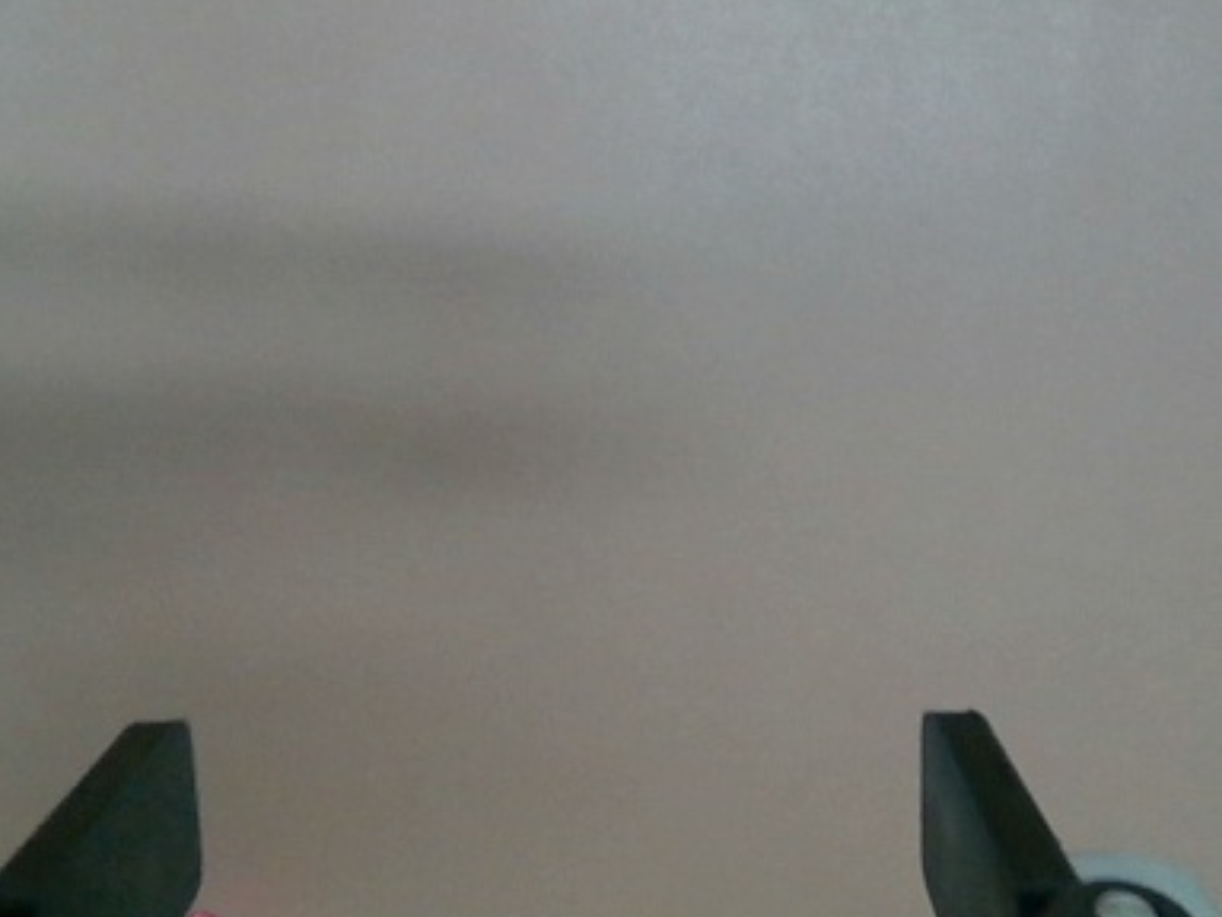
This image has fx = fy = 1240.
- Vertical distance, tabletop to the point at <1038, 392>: 0 centimetres.
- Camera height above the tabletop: 59 centimetres.
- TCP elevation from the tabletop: 44 centimetres.
